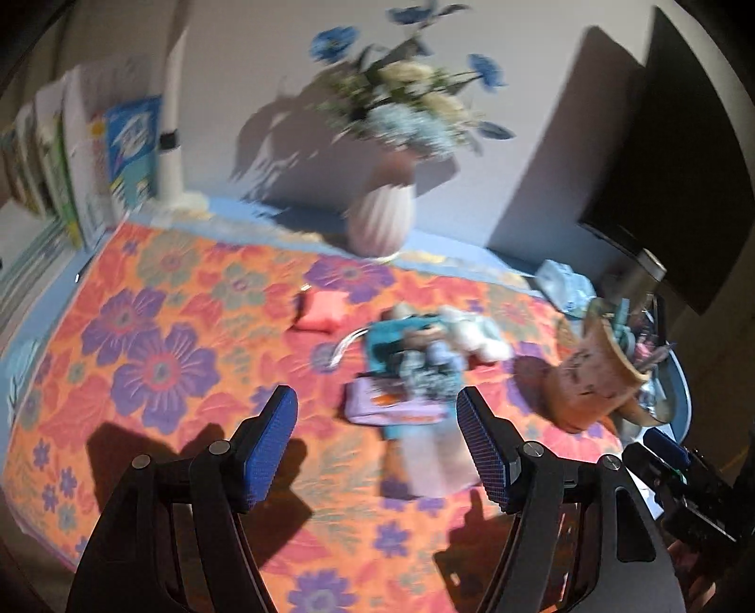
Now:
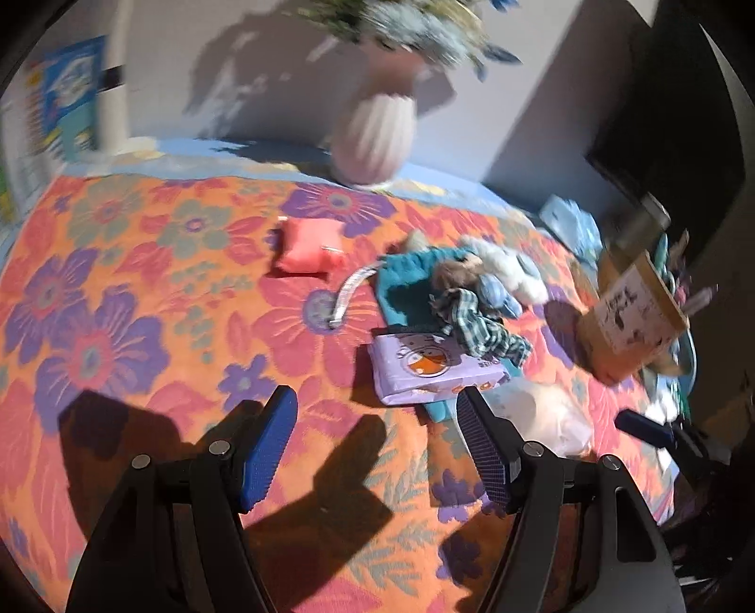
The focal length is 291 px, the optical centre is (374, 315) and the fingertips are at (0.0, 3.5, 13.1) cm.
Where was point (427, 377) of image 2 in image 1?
[382, 407]
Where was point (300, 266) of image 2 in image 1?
[313, 325]
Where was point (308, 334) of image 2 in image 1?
[313, 372]
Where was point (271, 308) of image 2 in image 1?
[290, 352]
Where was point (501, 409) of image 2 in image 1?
[441, 436]
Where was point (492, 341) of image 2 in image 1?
[431, 388]
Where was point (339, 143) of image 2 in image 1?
[352, 222]
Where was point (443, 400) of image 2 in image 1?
[394, 424]
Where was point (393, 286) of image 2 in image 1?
[376, 344]
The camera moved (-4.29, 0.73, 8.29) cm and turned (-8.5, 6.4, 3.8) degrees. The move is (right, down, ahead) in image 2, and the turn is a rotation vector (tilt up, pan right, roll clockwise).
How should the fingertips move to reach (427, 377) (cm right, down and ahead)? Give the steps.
Match in image 1: (382, 407)
Lens distortion: small
With the camera's turn undone = (382, 407) rotated by (8.5, -6.4, -3.8) degrees = (354, 362)
Shift in x = 354 - 427 = -73 px
Pixels from centre = 354 - 374 = -20 px
Depth = (focal length * move right - pixels from centre * move ahead) / shift = (291 * (-4.29) - (-20) * 8.29) / (-73) = (-1248.39 - (-165.8)) / (-73) = -1082.59 / (-73) = 14.8 cm
Right of the camera = (x - centre x) * depth / focal length = (427 - 374) * 14.8 / 291 = 2.7 cm
Down from the camera = (y - centre y) * depth / focal length = (377 - 315) * 14.8 / 291 = 3.2 cm
From the fingertips = (right, down, depth) - fingertips = (2.7, 3.2, 14.8) - (0.0, 3.5, 13.1) = (2.7, -0.3, 1.7) cm
Would closing now pinch that exact spot? no
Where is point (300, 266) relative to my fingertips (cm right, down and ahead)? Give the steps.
Match in image 1: (313, 325)
Lens distortion: small
With the camera's turn undone = (313, 325) rotated by (8.5, -6.4, -3.8) degrees = (277, 287)
Shift in x = 277 - 300 = -23 px
Pixels from centre = 277 - 374 = -97 px
Depth = (focal length * move right - pixels from centre * move ahead) / shift = (291 * (-4.29) - (-97) * 8.29) / (-23) = (-1248.39 - (-804.13)) / (-23) = -444.26 / (-23) = 19.3 cm
Right of the camera ≈ -5.1 cm
Down from the camera ≈ -3.4 cm
From the fingertips = (right, down, depth) - fingertips = (-5.1, -3.4, 19.3) - (0.0, 3.5, 13.1) = (-5.1, -6.9, 6.2) cm
Would closing now pinch that exact spot? no
